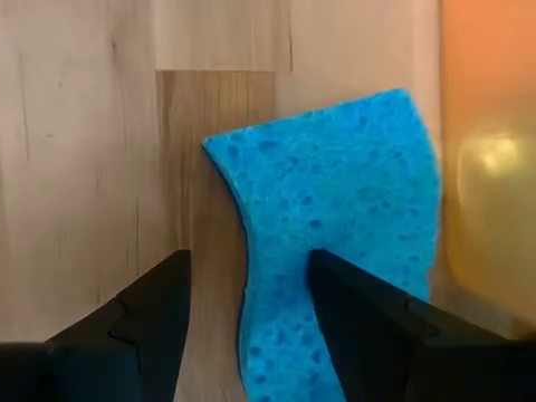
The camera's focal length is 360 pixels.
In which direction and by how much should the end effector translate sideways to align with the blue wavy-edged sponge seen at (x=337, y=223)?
Right by 2.3 centimetres
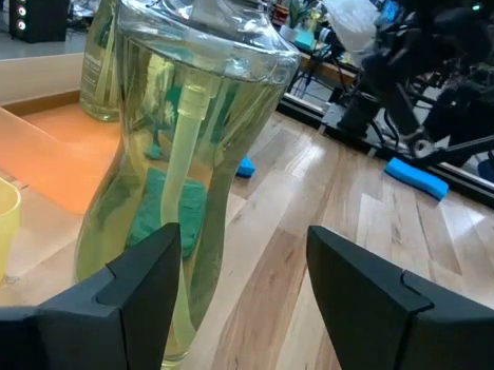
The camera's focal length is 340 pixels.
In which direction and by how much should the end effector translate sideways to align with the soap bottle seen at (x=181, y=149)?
Left by 2.3 centimetres
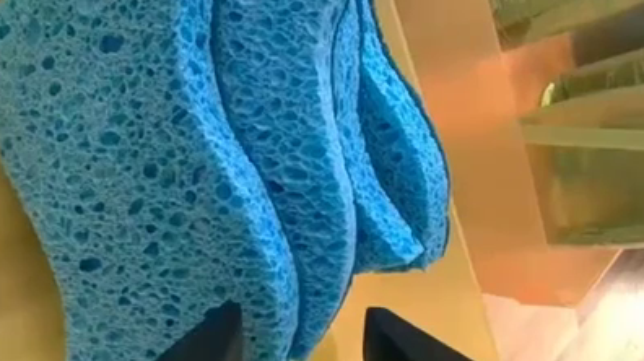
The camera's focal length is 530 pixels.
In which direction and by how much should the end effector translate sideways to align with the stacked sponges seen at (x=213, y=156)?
Left by 2.1 centimetres
